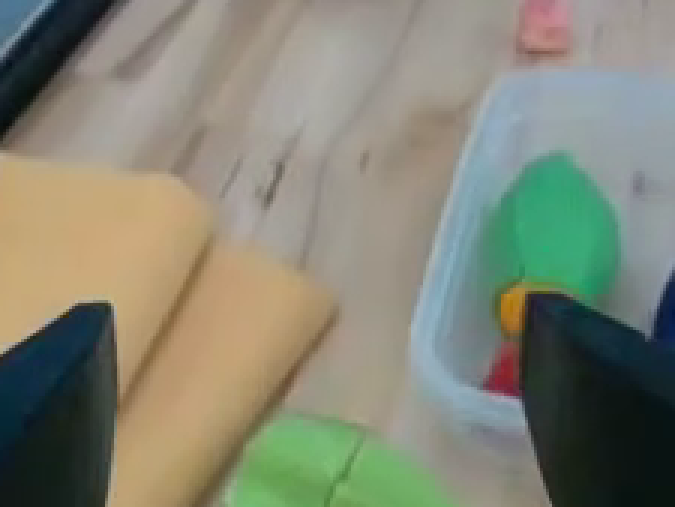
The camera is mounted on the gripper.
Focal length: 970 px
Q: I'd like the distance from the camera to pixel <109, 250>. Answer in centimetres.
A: 36.4
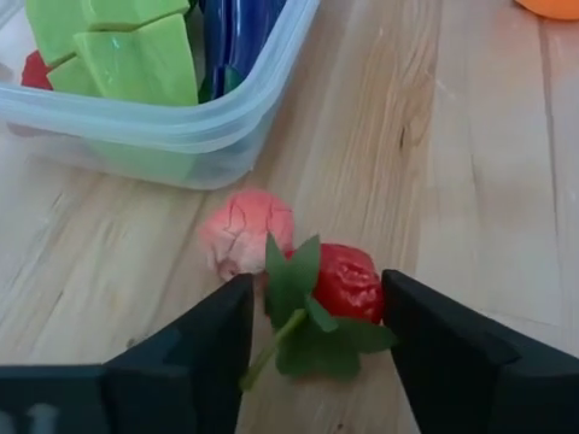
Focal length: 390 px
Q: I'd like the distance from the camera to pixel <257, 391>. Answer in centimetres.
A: 10.8
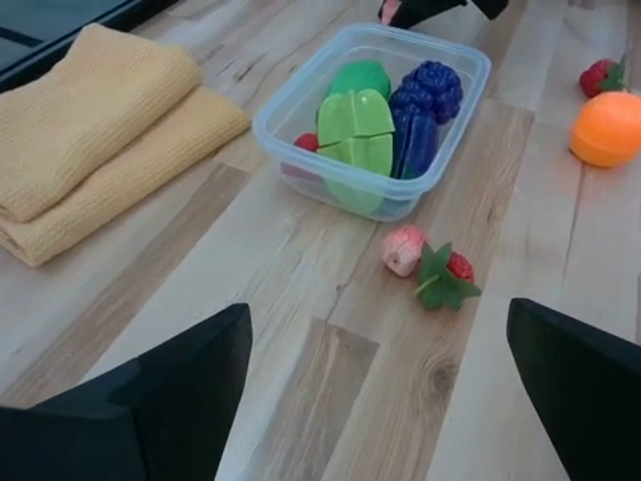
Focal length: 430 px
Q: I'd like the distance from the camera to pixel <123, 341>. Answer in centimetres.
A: 23.8
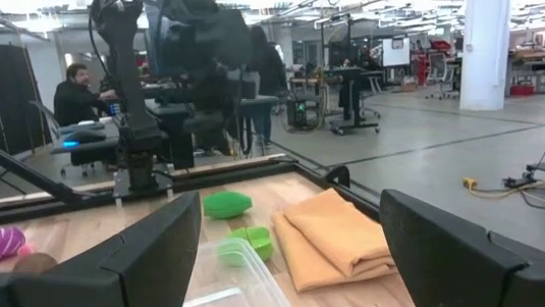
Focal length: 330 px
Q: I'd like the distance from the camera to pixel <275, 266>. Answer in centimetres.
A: 45.0
